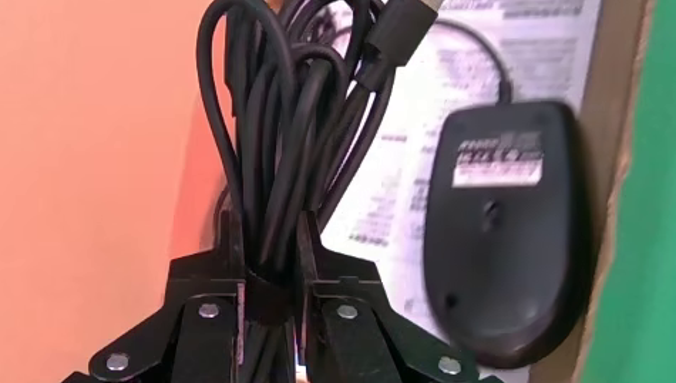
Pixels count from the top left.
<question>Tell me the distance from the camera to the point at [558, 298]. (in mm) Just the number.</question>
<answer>227</answer>
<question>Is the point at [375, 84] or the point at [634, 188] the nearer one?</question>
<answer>point at [375, 84]</answer>
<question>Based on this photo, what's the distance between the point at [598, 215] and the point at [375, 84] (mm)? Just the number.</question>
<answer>129</answer>
